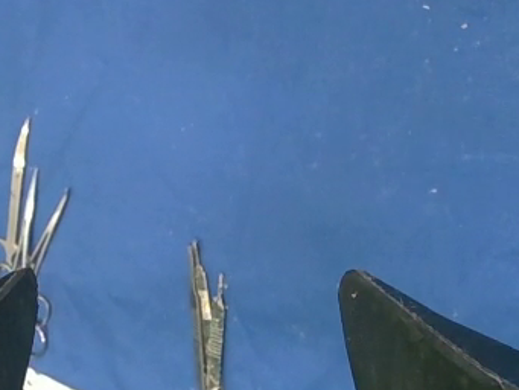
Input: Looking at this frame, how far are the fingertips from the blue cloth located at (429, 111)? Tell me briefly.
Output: Around 22.4 centimetres to the blue cloth.
